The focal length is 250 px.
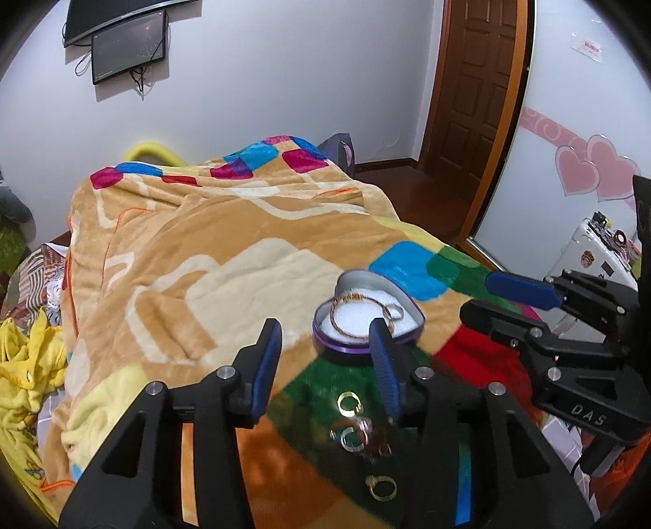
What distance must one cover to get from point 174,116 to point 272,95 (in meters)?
0.556

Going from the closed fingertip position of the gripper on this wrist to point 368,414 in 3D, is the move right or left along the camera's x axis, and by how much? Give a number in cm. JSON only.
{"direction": "right", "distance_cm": 3.5}

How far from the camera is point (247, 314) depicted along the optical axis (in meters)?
0.254

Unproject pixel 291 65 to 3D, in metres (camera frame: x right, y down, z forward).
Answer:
(-0.192, -1.108, 1.080)

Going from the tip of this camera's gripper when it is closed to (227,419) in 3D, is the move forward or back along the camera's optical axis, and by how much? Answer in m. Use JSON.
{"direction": "back", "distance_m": 0.072}

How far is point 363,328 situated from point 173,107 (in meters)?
1.368

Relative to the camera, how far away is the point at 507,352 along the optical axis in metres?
0.209

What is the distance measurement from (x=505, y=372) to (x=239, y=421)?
25.9 cm

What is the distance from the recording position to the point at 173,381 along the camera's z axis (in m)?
0.161

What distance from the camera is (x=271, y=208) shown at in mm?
377

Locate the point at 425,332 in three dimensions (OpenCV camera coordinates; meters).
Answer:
(0.102, 0.071, 0.235)

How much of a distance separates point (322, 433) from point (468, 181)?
199.4 cm

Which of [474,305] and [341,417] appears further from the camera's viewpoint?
[341,417]

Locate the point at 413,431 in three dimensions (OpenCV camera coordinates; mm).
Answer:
(70, 137, 160)

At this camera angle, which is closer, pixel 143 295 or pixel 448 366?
pixel 448 366

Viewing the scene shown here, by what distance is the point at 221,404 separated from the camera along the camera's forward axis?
0.203 ft

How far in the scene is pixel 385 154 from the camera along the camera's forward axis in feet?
6.272

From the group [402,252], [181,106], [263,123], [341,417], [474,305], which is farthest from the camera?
[263,123]

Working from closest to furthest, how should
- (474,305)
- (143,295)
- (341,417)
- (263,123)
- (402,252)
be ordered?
(474,305) < (341,417) < (143,295) < (402,252) < (263,123)

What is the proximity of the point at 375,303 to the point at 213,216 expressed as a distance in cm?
25.5

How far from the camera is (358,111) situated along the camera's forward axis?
4.940 feet

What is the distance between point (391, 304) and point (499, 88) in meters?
1.833

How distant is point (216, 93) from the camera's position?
0.995 meters

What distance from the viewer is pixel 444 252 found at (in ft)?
1.163

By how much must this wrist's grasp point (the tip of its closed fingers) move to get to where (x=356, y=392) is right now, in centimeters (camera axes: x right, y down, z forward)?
(2.6, 7.6, 6.1)

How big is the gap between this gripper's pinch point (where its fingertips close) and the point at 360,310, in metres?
0.114

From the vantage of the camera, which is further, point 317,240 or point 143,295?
point 317,240
